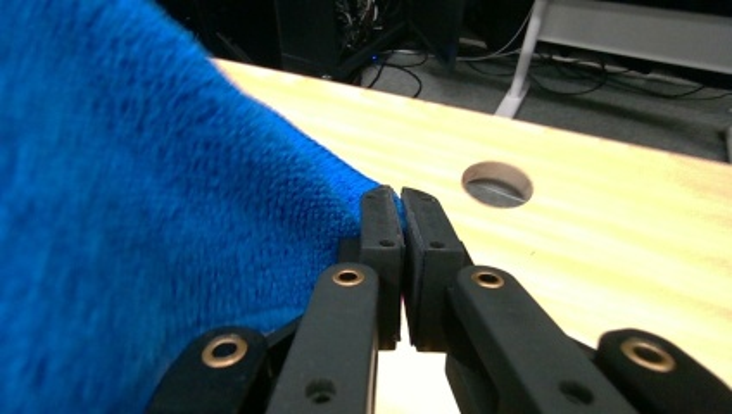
The camera is separated from pixel (x=586, y=112) by 4.7 ft.
The estimated depth of pixel (x=534, y=118) from the camera is 4.6 ft.
The depth of pixel (x=511, y=59) minus the depth of pixel (x=582, y=43) comes out to 1.4 ft.
The Euclidean distance from pixel (x=511, y=59) to pixel (x=534, y=118) measures 1.4 ft.
Pixel (x=404, y=382) lies at roughly 0.6 ft from the camera.
From where the picture was taken, pixel (x=522, y=295) is about 0.2 ft away.
